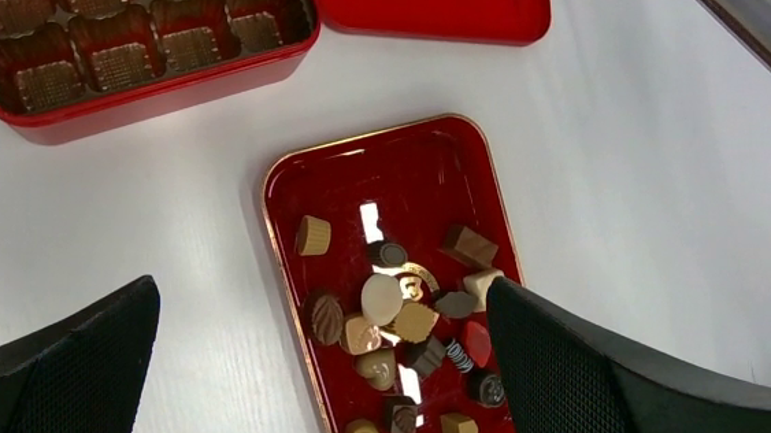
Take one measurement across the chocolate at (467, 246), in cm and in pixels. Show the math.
Physical span ≈ 3.7 cm
Edges: (446, 235), (492, 260)
Span in the image = √((492 - 446)² + (260 - 235)²) = 52 px
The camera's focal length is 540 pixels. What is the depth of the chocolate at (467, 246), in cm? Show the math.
Depth = focal length × physical span / span in the image = 540 × 3.7 / 52 = 38.4 cm
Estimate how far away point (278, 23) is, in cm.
34.5
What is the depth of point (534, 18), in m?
0.411
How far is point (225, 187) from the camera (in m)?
0.342
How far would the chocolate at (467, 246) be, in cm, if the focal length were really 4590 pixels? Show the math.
Depth = focal length × physical span / span in the image = 4590 × 3.7 / 52 = 326.6 cm
